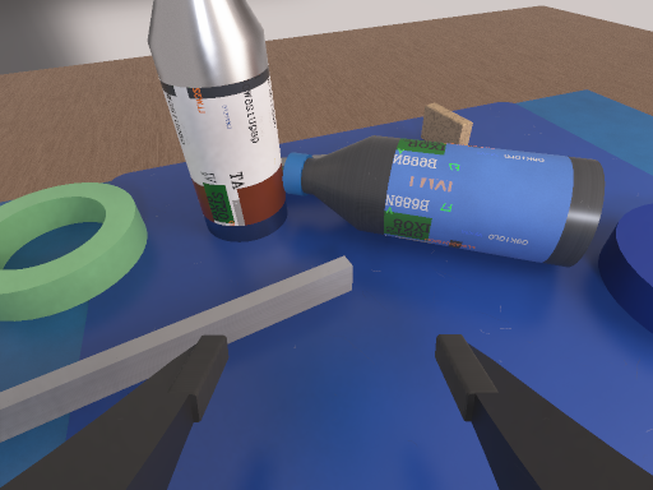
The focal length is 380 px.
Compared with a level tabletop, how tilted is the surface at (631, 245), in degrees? 0
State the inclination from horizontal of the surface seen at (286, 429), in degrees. 0
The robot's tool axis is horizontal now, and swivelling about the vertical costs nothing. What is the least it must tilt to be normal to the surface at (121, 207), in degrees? 90
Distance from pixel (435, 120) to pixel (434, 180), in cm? 16
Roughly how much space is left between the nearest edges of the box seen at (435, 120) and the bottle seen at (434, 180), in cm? 8
